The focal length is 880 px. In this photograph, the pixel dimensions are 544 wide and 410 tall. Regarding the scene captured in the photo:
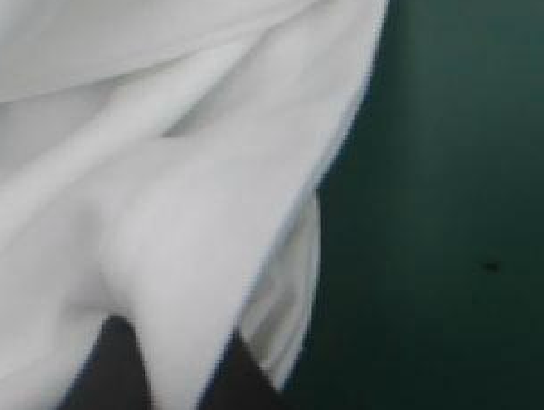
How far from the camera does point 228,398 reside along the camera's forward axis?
0.096 meters

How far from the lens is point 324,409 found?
0.488 ft

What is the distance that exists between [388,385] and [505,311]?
2.1 centimetres

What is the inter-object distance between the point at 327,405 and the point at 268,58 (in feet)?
0.186

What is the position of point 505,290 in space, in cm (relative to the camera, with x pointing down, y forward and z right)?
(1.3, 14.0, 3.4)

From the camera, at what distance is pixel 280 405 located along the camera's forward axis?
0.314 ft

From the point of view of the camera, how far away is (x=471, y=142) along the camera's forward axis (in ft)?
0.461

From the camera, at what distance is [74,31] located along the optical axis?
13.6 cm

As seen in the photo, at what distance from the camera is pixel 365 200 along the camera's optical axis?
14.5 cm

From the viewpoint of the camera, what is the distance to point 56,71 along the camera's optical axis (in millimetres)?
138

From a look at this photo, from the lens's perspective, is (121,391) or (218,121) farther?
(218,121)

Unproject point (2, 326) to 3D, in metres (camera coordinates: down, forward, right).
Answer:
(0.020, 0.140, -0.043)

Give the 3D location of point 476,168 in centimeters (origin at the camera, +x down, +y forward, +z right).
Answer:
(-0.6, 14.1, 3.1)

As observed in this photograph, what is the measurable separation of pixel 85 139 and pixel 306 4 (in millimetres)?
40

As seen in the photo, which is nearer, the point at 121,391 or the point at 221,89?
the point at 121,391

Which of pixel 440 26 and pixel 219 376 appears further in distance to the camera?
pixel 440 26

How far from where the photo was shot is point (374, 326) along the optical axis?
146 mm

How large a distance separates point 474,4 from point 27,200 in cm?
7.6

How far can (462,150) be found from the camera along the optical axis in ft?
0.463
